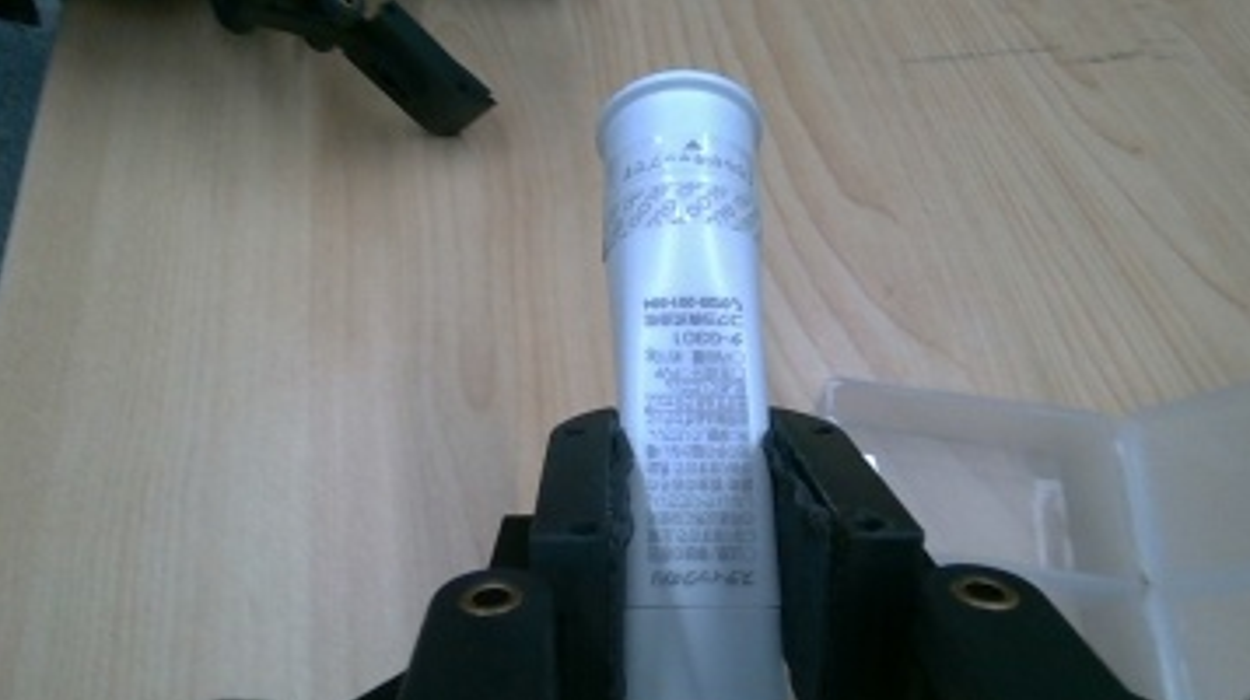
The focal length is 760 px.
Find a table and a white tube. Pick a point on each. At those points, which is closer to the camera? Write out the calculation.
Table: pixel (239, 432), depth ≈ 18.9 cm
White tube: pixel (684, 369), depth ≈ 9.5 cm
Comparison: 9.5 < 18.9
Closer: white tube
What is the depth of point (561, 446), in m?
0.088
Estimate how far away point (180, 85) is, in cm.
24.2
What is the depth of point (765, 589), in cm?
8.7
